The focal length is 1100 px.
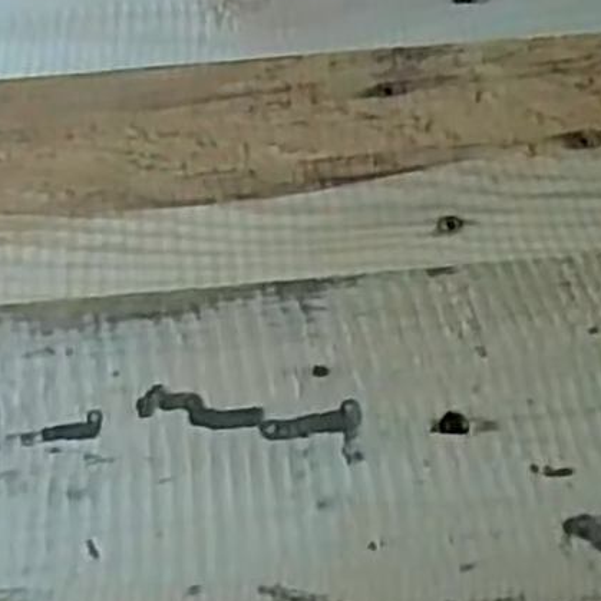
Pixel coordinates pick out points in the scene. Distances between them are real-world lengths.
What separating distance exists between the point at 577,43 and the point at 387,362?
0.17 metres

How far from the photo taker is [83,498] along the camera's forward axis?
0.34 metres

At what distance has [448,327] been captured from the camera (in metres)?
0.36

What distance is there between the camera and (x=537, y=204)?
0.38m

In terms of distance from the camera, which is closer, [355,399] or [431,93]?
[355,399]

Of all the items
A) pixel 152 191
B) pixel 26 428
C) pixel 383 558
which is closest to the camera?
pixel 383 558

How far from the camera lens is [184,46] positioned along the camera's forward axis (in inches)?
17.97

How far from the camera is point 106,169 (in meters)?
0.42

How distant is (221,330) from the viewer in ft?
1.21

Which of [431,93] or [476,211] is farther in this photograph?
[431,93]

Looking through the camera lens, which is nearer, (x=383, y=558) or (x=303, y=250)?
(x=383, y=558)

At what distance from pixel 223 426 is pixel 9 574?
7.1 cm

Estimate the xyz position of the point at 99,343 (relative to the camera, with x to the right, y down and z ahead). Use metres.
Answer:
(-0.065, 0.013, 0.370)

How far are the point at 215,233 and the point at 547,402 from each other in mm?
132

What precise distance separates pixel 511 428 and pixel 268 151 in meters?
0.14

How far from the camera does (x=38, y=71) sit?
0.46 meters

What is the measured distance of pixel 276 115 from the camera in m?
0.42

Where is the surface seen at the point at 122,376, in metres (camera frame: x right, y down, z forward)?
(-0.056, 0.023, 0.361)

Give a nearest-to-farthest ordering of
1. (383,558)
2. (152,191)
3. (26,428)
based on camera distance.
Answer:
(383,558) < (26,428) < (152,191)

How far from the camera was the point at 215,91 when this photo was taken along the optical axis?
43.8cm

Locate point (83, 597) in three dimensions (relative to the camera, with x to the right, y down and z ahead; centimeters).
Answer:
(-5.9, 8.0, 32.1)

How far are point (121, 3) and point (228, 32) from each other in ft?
0.18

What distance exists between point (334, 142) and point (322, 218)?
38 millimetres
